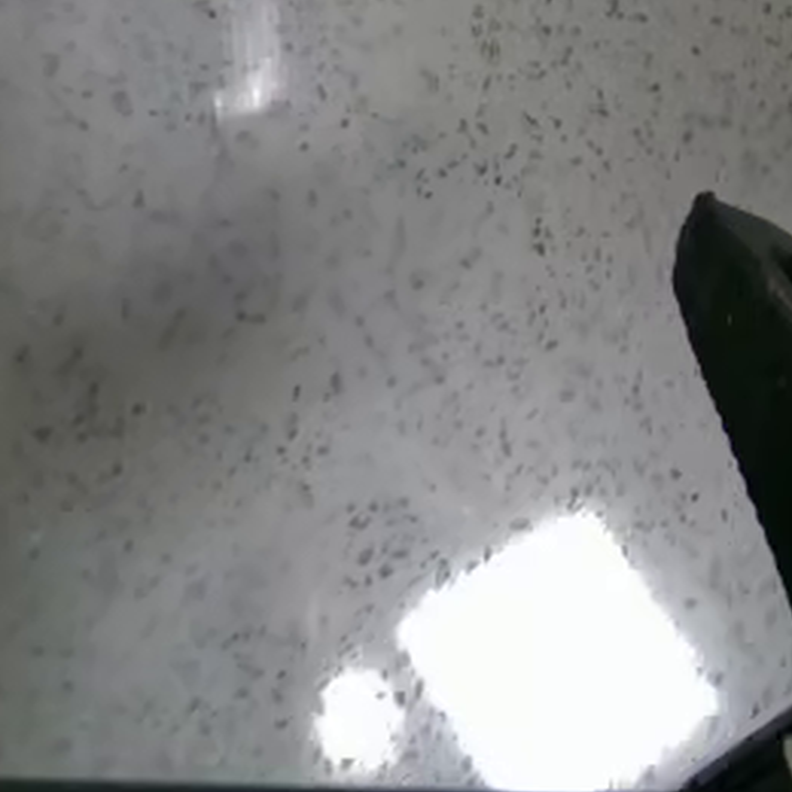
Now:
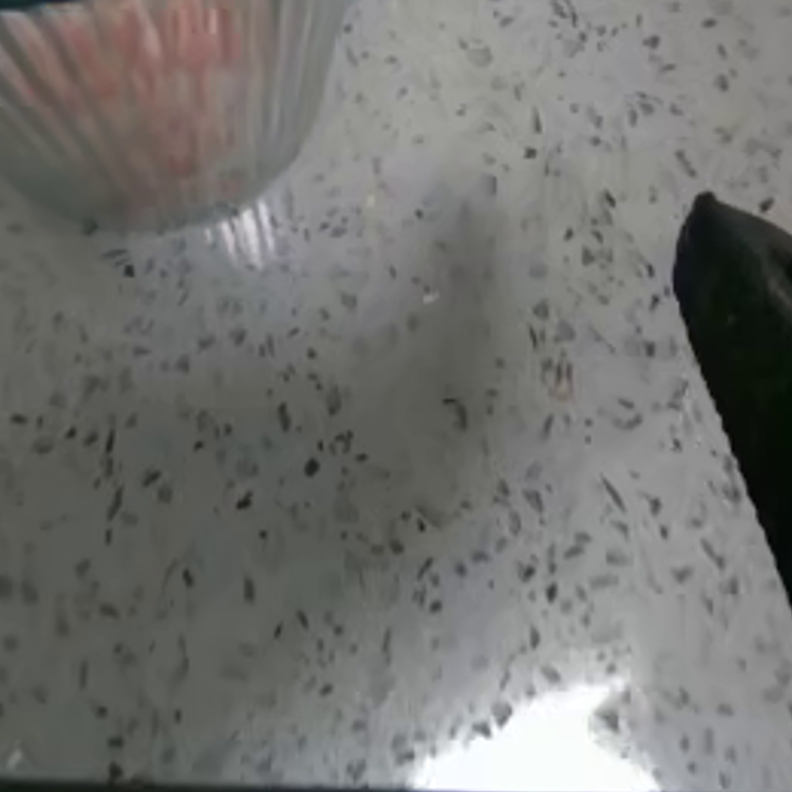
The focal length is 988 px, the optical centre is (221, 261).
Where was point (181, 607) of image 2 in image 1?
[268, 213]
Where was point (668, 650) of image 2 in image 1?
[568, 205]
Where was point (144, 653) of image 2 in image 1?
[249, 243]
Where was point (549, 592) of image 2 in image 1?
[494, 179]
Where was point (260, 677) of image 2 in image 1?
[322, 248]
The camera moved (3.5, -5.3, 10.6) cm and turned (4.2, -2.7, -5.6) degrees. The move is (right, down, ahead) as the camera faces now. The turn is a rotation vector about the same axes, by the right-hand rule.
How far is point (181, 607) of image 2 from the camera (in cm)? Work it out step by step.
Same point in image 1: (268, 213)
Lens distortion: small
Corrected for the turn = (268, 213) rotated by (-4.2, 2.7, 5.6) degrees = (316, 292)
Shift in y = 292 - 607 = -315 px
Pixels from centre = 292 - 261 = 31 px
Depth = (focal length × move down - pixels from centre × move ahead) / shift = (988 × (-5.3) - 31 × 10.6) / (-315) = (-5236.4 - 328.6) / (-315) = -5565 / (-315) = 17.7 cm
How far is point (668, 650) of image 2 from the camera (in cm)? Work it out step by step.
Same point in image 1: (568, 205)
Lens distortion: small
Corrected for the turn = (568, 205) rotated by (-4.2, 2.7, 5.6) degrees = (621, 314)
Shift in y = 314 - 650 = -336 px
Pixels from centre = 314 - 261 = 53 px
Depth = (focal length × move down - pixels from centre × move ahead) / shift = (988 × (-5.3) - 53 × 10.6) / (-336) = (-5236.4 - 561.8) / (-336) = -5798.2 / (-336) = 17.3 cm
